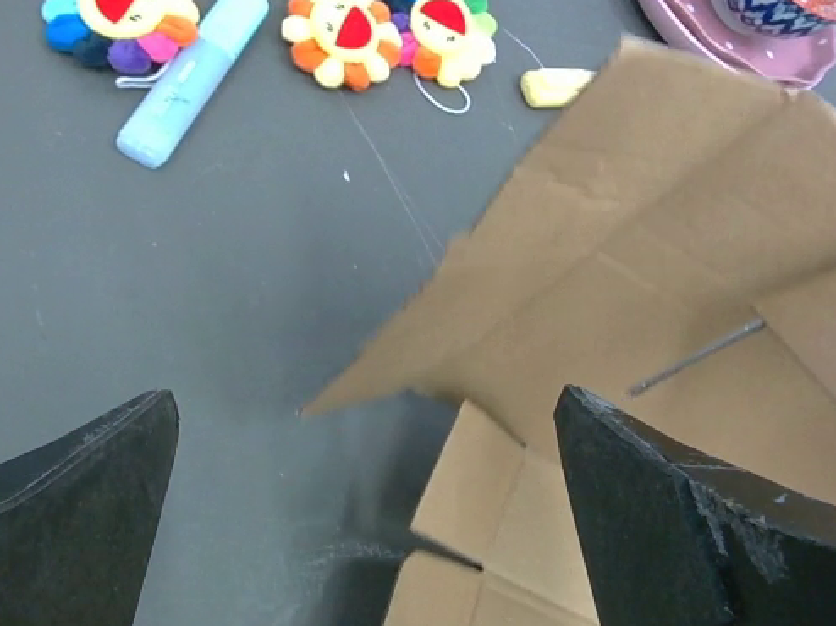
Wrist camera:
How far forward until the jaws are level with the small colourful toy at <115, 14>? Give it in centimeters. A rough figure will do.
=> 22 cm
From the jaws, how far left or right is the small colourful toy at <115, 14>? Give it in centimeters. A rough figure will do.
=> Left: 12 cm
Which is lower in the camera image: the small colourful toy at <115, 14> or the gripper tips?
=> The gripper tips
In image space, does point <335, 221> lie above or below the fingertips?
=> Above
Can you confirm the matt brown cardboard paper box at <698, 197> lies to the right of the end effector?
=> Yes
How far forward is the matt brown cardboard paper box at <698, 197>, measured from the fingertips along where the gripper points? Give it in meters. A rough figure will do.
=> 0.06 m
